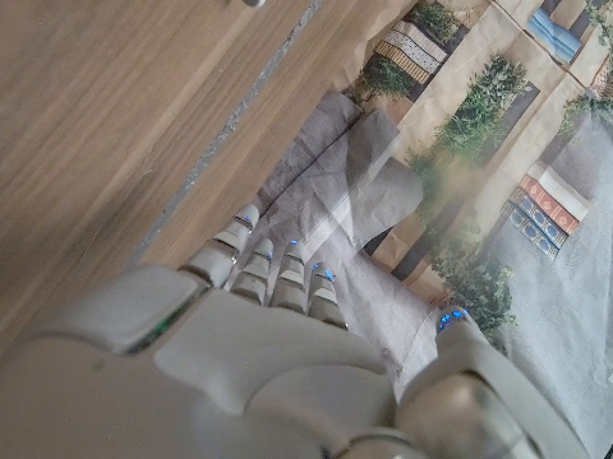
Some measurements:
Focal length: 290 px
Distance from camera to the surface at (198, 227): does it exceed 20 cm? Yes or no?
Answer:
Yes.
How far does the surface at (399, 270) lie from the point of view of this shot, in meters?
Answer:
The depth is 0.547 m.
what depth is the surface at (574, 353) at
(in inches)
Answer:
Maybe 21.1 in.
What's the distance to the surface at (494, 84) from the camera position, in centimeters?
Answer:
Roughly 57.5 cm.
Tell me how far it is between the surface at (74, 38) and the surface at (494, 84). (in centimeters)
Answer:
Approximately 68.8 cm.
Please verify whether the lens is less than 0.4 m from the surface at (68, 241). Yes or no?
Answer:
Yes.
